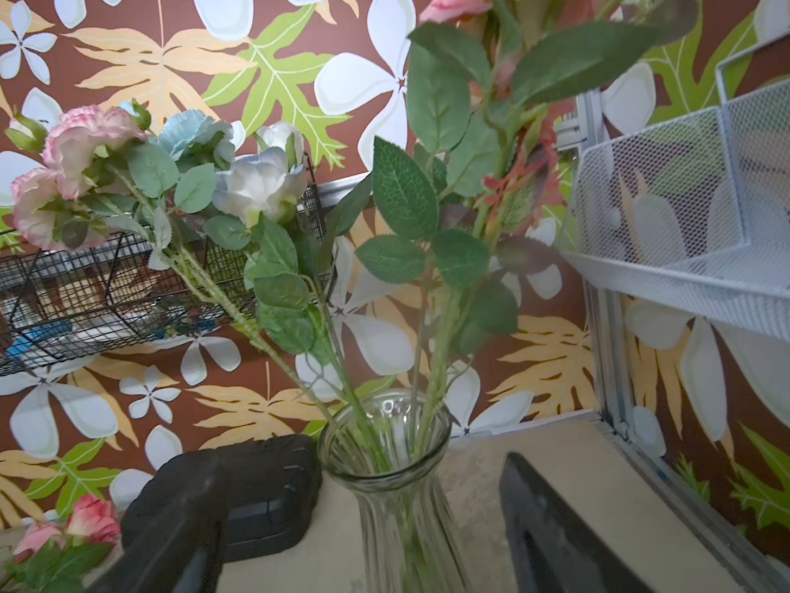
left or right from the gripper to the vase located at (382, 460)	Right.
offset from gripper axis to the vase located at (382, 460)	Right: 0.5 inches / down: 5.5 inches.
